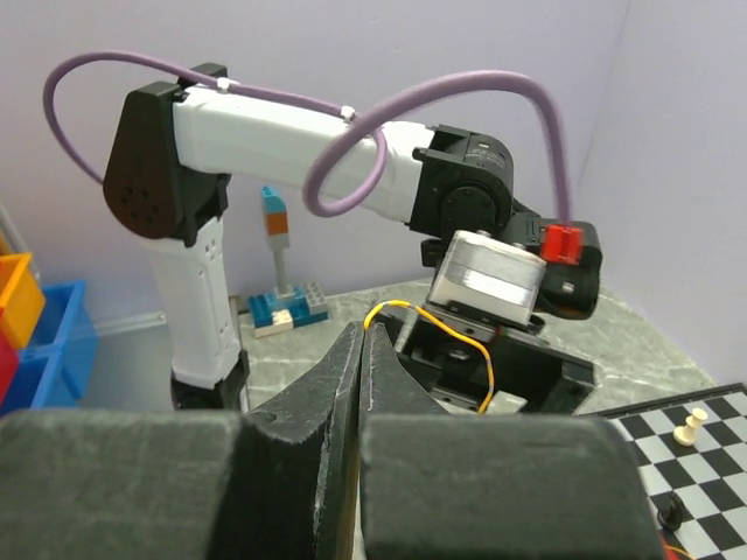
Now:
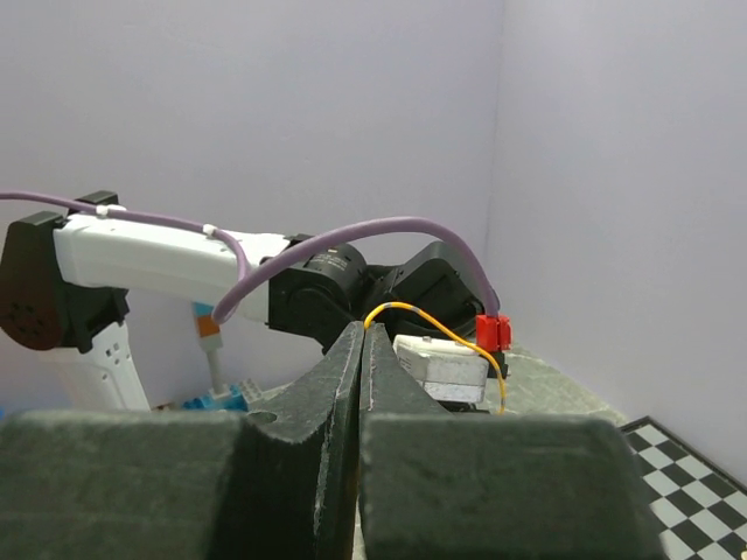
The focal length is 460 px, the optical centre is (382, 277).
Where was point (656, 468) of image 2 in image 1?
[741, 440]
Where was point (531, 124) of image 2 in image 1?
[673, 21]
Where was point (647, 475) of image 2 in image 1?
[728, 446]
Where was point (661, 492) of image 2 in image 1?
[743, 467]
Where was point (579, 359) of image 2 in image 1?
[670, 309]
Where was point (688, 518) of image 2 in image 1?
out of view
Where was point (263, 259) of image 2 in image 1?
moved
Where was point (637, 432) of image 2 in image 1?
[726, 397]
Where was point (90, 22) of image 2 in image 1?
out of view
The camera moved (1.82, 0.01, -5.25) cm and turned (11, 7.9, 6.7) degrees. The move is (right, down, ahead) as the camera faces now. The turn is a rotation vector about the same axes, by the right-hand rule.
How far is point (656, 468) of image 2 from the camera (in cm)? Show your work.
Same point in image 1: (741, 440)
Lens distortion: small
Corrected for the turn = (741, 440) rotated by (-11, -7.9, -6.7) degrees = (692, 485)
Parallax in x = 692 - 656 = 36 px
Pixels from centre = 692 - 382 = 310 px
Depth = (focal length * move right - pixels from centre * move ahead) / parallax = (460 * 1.82 - 310 * (-5.25)) / 36 = (837.2 - (-1627.5)) / 36 = 2464.7 / 36 = 68.5 cm
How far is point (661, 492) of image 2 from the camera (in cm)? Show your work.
Same point in image 1: (743, 467)
Lens distortion: small
Corrected for the turn = (743, 467) rotated by (-11, -7.9, -6.7) degrees = (700, 513)
Parallax in x = 700 - 661 = 39 px
Pixels from centre = 700 - 382 = 318 px
Depth = (focal length * move right - pixels from centre * move ahead) / parallax = (460 * 1.82 - 318 * (-5.25)) / 39 = (837.2 - (-1669.5)) / 39 = 2506.7 / 39 = 64.3 cm
